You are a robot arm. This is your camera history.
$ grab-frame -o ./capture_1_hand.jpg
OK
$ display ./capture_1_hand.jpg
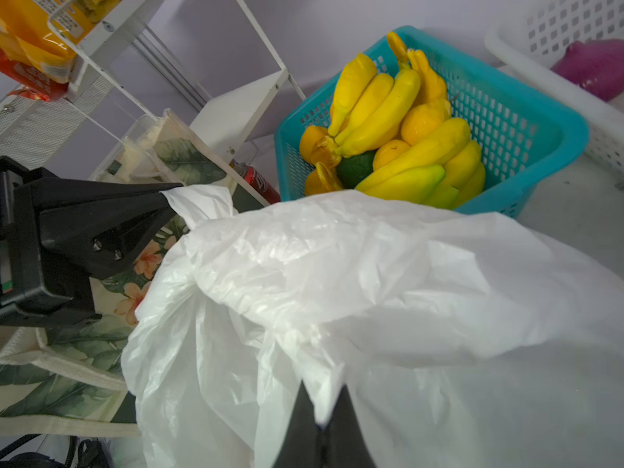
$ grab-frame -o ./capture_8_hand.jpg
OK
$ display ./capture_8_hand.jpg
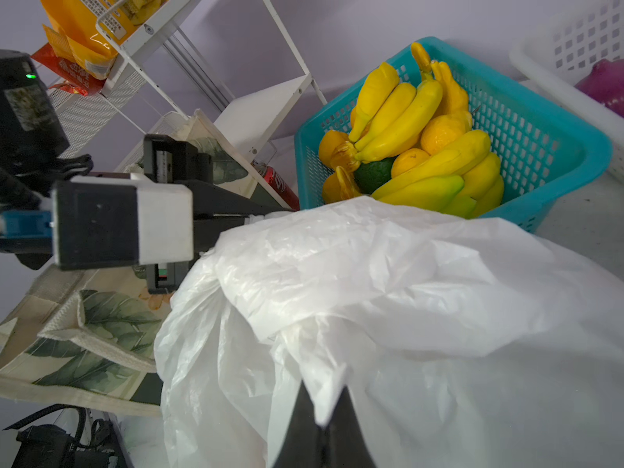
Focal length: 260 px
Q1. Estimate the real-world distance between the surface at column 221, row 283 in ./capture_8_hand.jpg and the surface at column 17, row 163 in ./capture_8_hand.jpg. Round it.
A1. 0.15 m

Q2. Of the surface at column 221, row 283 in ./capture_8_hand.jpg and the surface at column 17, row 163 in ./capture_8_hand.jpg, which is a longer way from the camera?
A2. the surface at column 17, row 163 in ./capture_8_hand.jpg

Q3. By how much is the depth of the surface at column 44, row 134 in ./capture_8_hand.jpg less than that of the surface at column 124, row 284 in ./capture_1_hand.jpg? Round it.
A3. 0.10 m

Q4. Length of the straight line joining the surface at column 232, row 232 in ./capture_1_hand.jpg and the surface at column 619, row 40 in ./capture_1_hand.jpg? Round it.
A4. 0.39 m

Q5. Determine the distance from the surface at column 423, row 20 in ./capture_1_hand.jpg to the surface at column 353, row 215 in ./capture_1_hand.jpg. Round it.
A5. 0.46 m

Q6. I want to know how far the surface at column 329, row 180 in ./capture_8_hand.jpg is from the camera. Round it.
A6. 0.37 m

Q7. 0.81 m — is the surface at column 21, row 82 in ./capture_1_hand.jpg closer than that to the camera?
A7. yes

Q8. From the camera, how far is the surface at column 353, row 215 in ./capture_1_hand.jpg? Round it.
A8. 0.10 m

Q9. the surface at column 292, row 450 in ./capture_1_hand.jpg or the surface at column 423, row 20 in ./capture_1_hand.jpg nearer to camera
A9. the surface at column 292, row 450 in ./capture_1_hand.jpg

